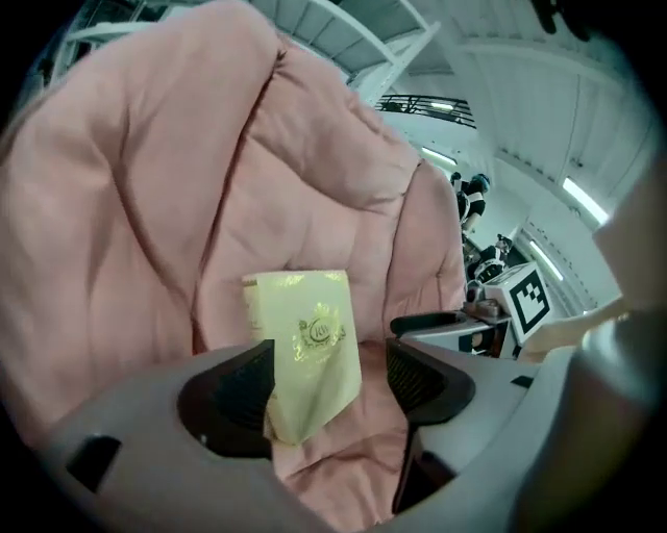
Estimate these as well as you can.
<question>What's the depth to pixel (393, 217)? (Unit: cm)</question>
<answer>About 32.4 cm from the camera.</answer>
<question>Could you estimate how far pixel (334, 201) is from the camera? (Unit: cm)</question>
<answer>That's 26.3 cm.</answer>
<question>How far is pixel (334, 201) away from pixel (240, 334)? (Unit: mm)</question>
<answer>248 mm or so.</answer>
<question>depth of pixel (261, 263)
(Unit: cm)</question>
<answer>18.6 cm.</answer>
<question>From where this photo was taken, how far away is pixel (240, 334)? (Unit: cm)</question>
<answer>17.0 cm from the camera.</answer>
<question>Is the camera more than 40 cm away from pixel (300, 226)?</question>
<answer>no</answer>
